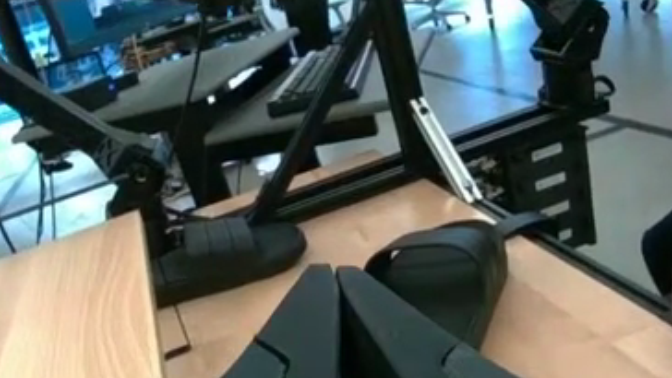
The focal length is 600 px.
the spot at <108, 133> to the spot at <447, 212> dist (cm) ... 40.5
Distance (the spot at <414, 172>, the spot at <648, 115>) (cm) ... 260.8
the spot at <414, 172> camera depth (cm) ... 80.8
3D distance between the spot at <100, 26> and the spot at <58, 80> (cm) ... 13.2
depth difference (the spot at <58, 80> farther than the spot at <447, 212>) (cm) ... 39.5
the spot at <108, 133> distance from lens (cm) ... 67.6
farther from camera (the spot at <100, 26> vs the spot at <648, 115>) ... spot at <648, 115>
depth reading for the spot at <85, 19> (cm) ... 106.5
